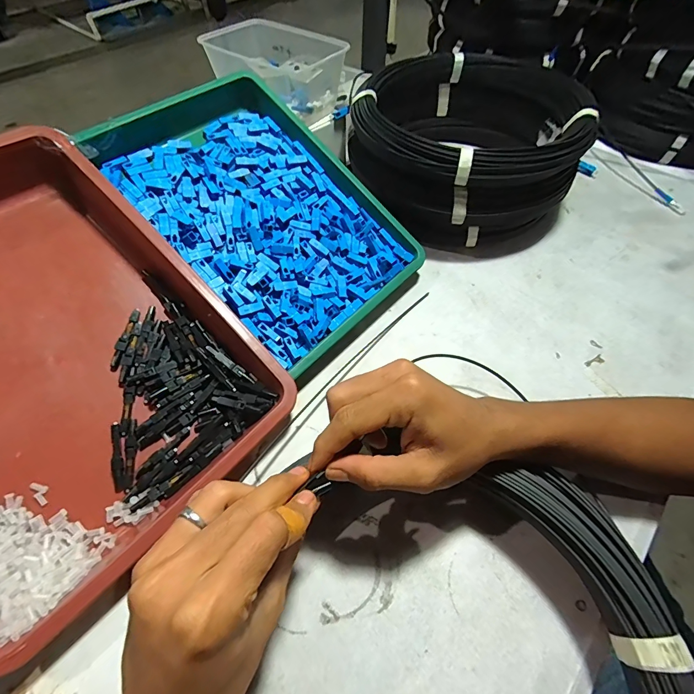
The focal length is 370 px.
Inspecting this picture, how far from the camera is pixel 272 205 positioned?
0.42m

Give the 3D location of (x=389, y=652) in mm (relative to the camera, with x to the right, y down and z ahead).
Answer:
(29, 209, 255)

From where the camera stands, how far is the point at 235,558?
162 millimetres

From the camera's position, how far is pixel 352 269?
16.48 inches

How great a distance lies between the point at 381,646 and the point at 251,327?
0.28 m

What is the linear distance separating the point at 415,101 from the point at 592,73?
320mm

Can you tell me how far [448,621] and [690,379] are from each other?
32.9 cm

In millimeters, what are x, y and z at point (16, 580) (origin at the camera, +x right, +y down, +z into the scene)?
(-226, 160, 255)

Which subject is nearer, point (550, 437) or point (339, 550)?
point (550, 437)

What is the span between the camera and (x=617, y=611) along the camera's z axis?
0.22 m

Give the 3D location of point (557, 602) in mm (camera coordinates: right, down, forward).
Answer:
(152, 185, 269)

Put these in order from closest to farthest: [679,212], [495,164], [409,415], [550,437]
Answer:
[409,415] → [550,437] → [495,164] → [679,212]

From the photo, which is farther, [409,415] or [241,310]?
[241,310]

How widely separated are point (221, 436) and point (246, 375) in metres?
0.06

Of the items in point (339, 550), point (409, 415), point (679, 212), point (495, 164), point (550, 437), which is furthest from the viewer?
point (679, 212)

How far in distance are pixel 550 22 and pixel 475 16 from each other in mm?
117

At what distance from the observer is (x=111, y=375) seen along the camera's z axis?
0.33m

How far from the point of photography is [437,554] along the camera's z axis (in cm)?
28.9

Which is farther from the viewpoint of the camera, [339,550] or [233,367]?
[233,367]

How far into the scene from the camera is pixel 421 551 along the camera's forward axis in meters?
0.29

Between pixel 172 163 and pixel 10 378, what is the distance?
0.864 feet

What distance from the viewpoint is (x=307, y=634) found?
0.26 m

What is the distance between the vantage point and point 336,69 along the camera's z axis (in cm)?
49.5
